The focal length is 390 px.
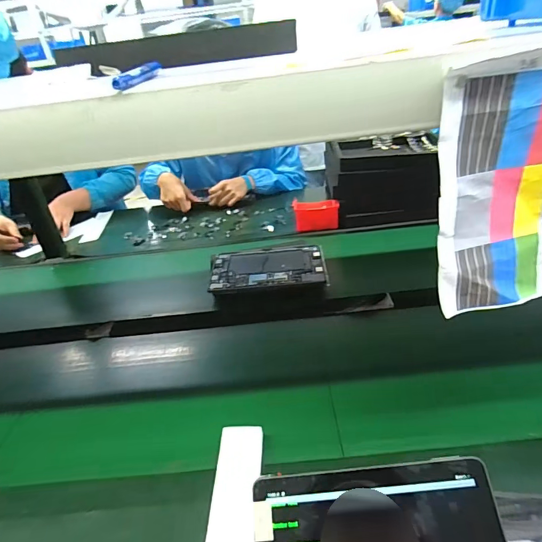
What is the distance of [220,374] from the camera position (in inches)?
27.92

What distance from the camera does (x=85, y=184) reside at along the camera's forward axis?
1.381m

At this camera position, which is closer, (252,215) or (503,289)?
(503,289)

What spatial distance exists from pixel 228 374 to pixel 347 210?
1.763 ft

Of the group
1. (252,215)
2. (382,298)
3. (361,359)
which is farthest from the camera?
(252,215)

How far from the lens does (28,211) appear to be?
1.008m

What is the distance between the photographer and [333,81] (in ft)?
0.902

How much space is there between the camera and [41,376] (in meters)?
1.303

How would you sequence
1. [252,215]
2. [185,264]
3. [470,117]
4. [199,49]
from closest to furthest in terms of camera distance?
1. [470,117]
2. [199,49]
3. [185,264]
4. [252,215]

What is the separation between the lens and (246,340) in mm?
745

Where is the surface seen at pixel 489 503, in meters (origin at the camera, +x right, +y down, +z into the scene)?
(0.149, 0.159, 0.266)

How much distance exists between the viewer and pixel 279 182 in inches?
52.38

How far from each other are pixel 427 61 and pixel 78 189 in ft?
4.300

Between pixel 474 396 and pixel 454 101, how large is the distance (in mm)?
639

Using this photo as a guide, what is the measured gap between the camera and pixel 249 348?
736 mm

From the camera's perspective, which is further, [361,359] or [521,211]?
[361,359]

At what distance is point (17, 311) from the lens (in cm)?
118.4

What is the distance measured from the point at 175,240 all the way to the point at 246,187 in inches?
13.38

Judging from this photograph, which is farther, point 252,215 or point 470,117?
point 252,215

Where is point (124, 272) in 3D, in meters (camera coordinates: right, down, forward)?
(-0.412, 0.005, 1.087)

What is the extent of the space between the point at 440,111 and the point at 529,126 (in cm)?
7.1

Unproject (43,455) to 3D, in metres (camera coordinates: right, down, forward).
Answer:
(-0.334, 0.270, 0.568)

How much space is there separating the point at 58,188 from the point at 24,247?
345mm
